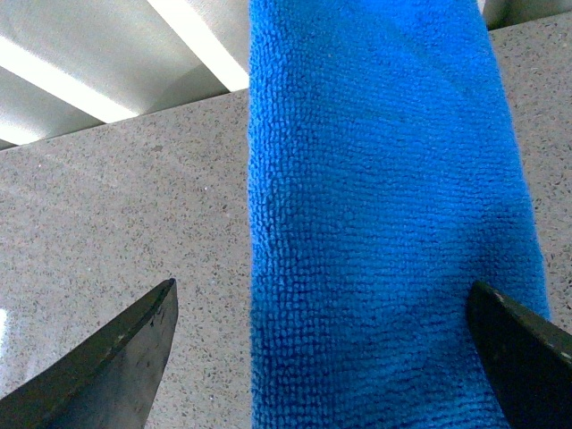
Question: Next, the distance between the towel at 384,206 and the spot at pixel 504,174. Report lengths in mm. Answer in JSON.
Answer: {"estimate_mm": 46}

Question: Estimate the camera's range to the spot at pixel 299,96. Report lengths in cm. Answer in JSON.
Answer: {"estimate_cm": 9.7}

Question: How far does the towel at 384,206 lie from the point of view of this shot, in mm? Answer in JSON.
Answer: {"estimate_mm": 101}

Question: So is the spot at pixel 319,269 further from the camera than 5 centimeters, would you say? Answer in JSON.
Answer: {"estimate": true}

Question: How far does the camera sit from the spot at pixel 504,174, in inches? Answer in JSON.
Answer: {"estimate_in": 4.5}

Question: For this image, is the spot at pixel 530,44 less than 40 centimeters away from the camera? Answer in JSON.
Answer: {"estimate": true}

